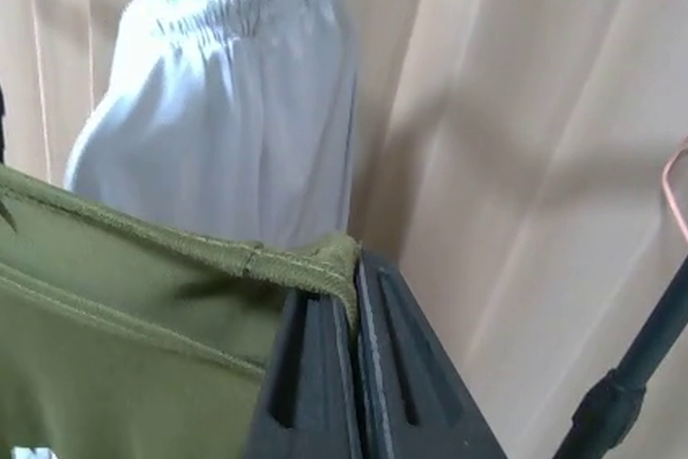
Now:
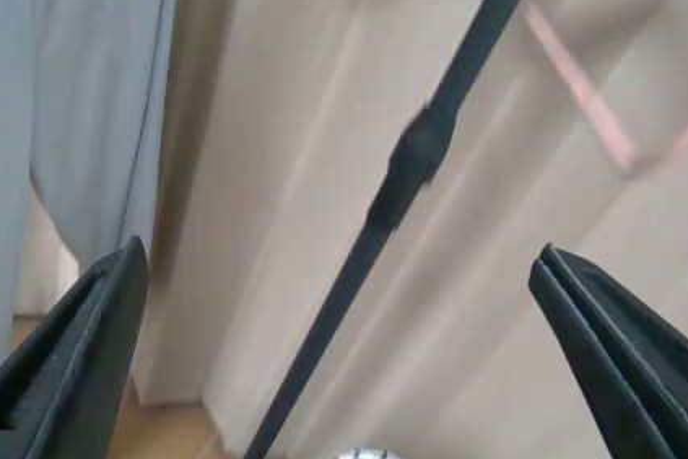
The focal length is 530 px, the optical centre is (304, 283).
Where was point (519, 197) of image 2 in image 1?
out of view
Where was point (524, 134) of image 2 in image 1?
out of view
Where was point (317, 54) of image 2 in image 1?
[477, 260]
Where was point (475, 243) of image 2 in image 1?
[664, 439]
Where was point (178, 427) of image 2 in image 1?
out of view
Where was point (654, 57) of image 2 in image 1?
out of view
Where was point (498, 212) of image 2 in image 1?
out of view
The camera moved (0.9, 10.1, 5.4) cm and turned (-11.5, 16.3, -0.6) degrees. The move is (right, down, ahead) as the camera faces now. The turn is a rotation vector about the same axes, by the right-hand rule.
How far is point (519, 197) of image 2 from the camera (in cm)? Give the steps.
Same point in image 1: out of view, so can't triangulate
Estimated depth ≈ 61.8 cm
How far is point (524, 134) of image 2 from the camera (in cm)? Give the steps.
Same point in image 1: out of view, so can't triangulate
Estimated depth ≈ 57.5 cm
